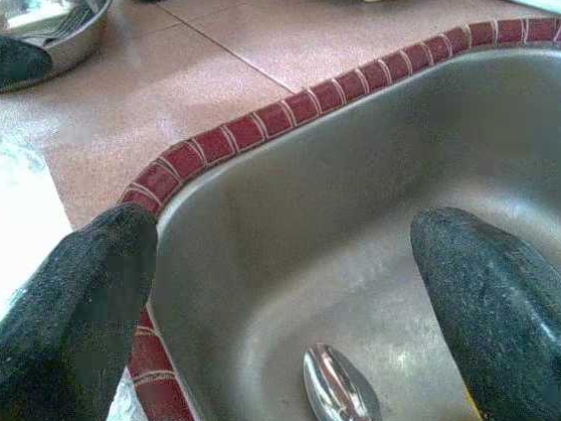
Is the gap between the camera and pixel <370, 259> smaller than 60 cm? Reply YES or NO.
YES.
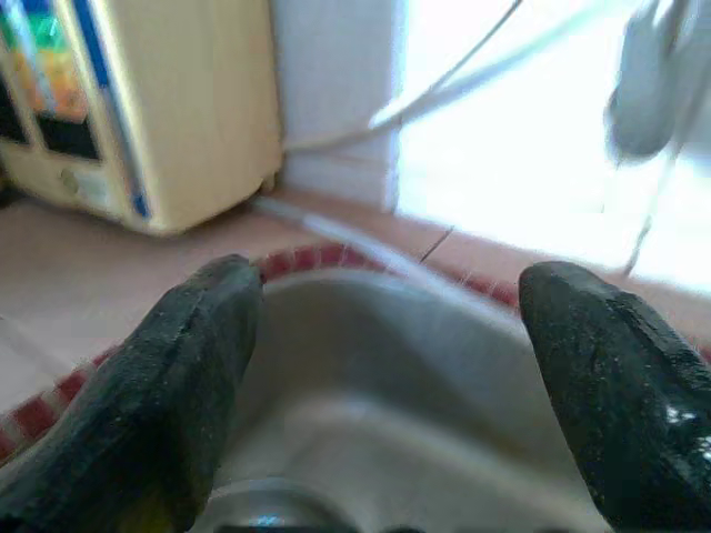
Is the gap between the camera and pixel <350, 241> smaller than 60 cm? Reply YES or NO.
YES.
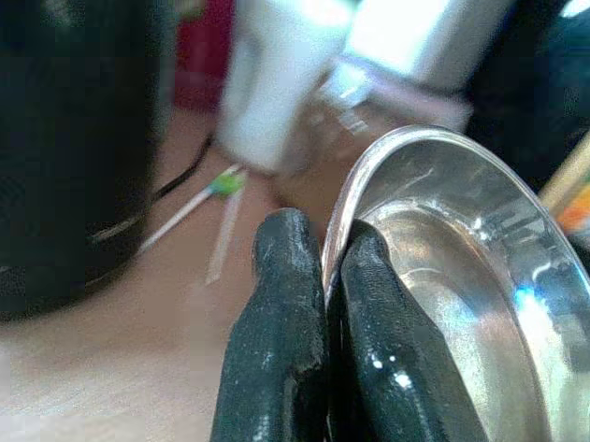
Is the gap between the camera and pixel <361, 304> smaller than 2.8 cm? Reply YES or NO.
NO.
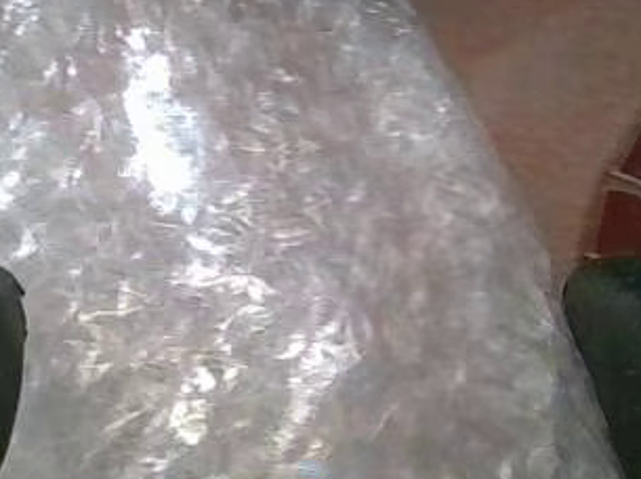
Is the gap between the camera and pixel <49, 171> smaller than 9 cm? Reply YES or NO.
NO.
